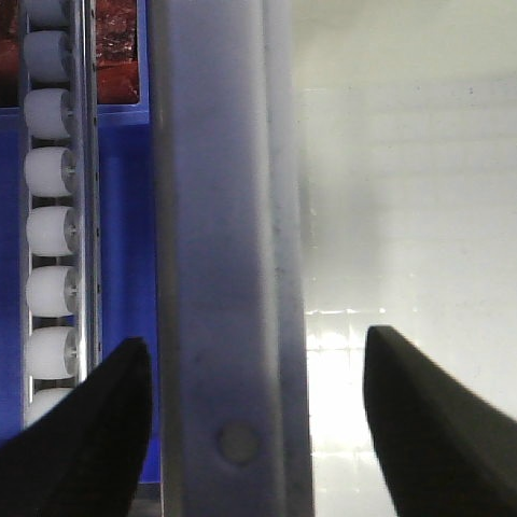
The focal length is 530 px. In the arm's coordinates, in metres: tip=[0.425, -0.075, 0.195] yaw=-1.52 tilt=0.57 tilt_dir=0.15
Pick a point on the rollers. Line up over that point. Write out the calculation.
Rollers: pixel (54, 231)
Going straight down, the gripper lands at: (254, 365)
Offset right in the picture ≈ -0.125 m
Offset up in the picture ≈ 0.064 m
Picture right, in the arm's axes = (cos(yaw), sin(yaw)) = (cos(-1.52), sin(-1.52)) = (0.051, -0.999)
Picture up, in the arm's axes = (-sin(yaw), cos(yaw)) = (0.999, 0.051)
Move = offset right · picture right + offset up · picture up = -0.125 · (0.051, -0.999) + 0.064 · (0.999, 0.051) = (0.058, 0.128) m
Target = tip + move = (0.425, -0.075) + (0.058, 0.128) = (0.483, 0.053) m
Length of the move = √(0.058² + 0.128²) = 0.141 m
Lined up already (within 0.02 m)? 0.141 ≥ 0.02, so no
